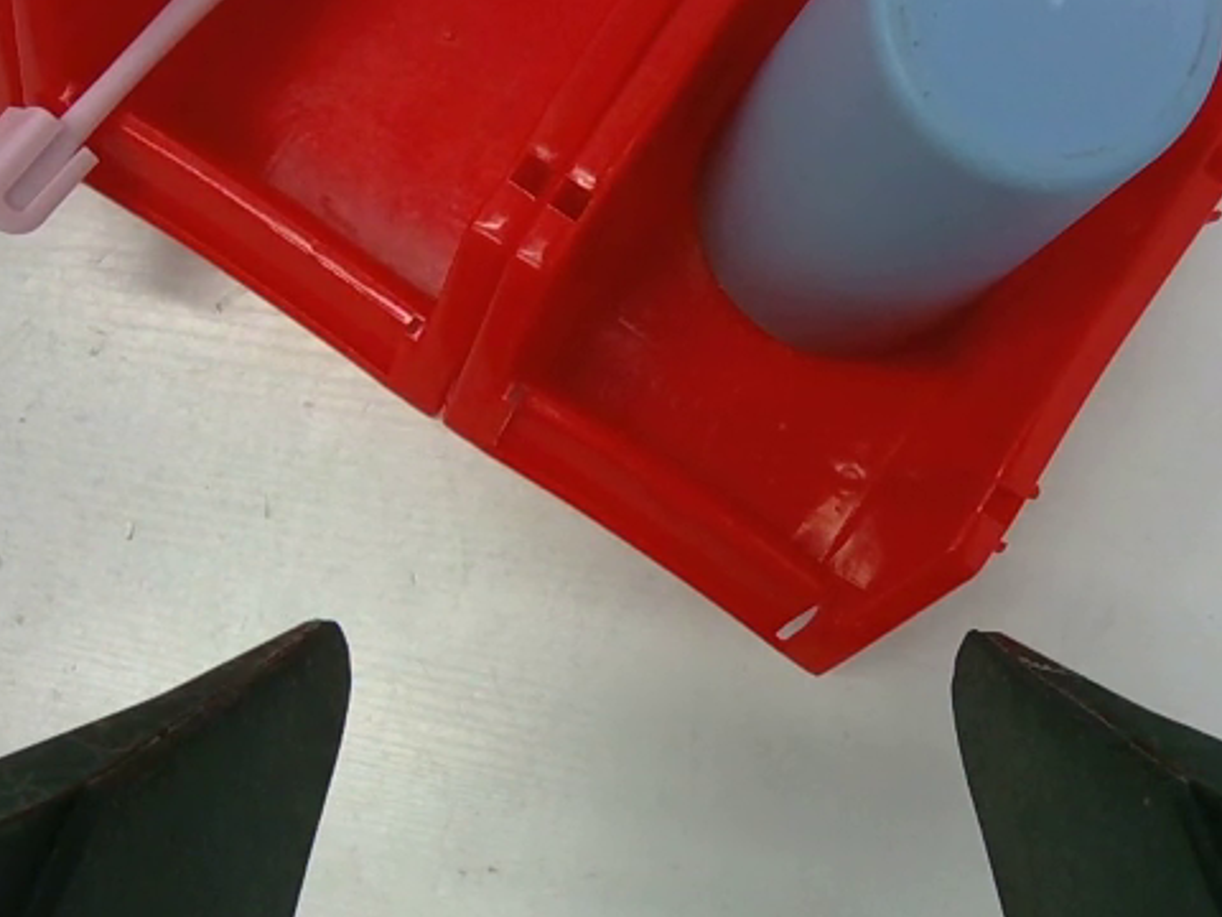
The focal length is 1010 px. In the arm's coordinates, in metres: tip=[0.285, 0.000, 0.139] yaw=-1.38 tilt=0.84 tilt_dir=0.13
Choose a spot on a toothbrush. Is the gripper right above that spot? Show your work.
Toothbrush: at (29, 161)
Going straight down, the gripper lands at: (624, 574)
Gap right in the picture ≈ -0.134 m
Gap up in the picture ≈ 0.097 m
Picture right, in the arm's axes = (cos(yaw), sin(yaw)) = (cos(-1.38), sin(-1.38)) = (0.190, -0.982)
Picture up, in the arm's axes = (-sin(yaw), cos(yaw)) = (0.982, 0.190)
Move = gap right × picture right + gap up × picture up = -0.134 × (0.190, -0.982) + 0.097 × (0.982, 0.190) = (0.070, 0.150) m
Goal = tip + move = (0.285, 0.000) + (0.070, 0.150) = (0.355, 0.150) m
Distance to move = √(0.070² + 0.150²) = 0.166 m
Lined up (within 0.02 m)? 0.166 ≥ 0.02, so no
